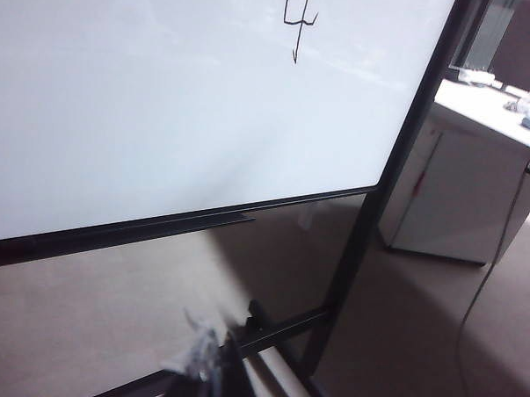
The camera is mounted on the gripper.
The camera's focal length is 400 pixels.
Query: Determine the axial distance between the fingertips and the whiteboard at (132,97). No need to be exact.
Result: Projected onto the approach axis, the distance from the fingertips to the whiteboard comes to 351 mm.
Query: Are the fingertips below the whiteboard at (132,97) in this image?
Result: Yes.
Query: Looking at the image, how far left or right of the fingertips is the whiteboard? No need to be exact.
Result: Lining my fingers up with the whiteboard takes a sideways move of 126 mm to the left.
